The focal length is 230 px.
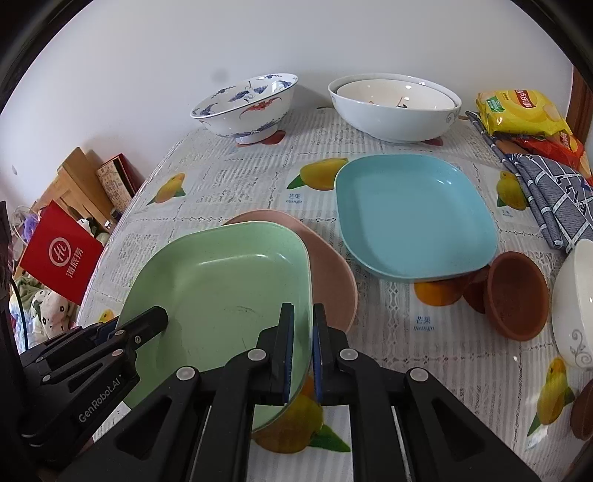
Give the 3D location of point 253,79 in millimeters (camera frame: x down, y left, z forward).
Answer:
(-331, 92, 336)

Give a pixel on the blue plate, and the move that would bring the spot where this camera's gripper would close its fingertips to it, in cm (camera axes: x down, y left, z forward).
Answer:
(414,215), offset (-7.2, -10.7, 6.9)

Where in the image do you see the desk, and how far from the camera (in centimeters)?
[389, 303], 16.2 centimeters

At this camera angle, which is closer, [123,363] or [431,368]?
[123,363]

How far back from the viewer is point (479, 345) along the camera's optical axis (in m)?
0.126

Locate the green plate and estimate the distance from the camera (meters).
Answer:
[222, 289], 0.169 meters

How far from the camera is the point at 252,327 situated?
144 mm

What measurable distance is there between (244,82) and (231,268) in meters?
0.378

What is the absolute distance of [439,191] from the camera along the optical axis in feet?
0.669

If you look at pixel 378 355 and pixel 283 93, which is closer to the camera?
pixel 378 355

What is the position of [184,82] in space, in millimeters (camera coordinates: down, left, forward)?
(-378, 262, 352)

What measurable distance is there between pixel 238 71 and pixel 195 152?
7.60 inches

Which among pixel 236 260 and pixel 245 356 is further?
pixel 236 260

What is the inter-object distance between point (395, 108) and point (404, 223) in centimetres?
13.0

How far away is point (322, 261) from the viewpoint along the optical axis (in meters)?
0.167

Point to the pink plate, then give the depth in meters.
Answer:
(330, 266), 0.163 meters

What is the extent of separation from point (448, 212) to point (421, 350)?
0.137 m

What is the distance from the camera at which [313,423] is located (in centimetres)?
12.4

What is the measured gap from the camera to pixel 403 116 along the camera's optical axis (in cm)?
20.5

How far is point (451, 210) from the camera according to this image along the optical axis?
0.191 m

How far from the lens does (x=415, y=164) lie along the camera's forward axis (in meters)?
0.210
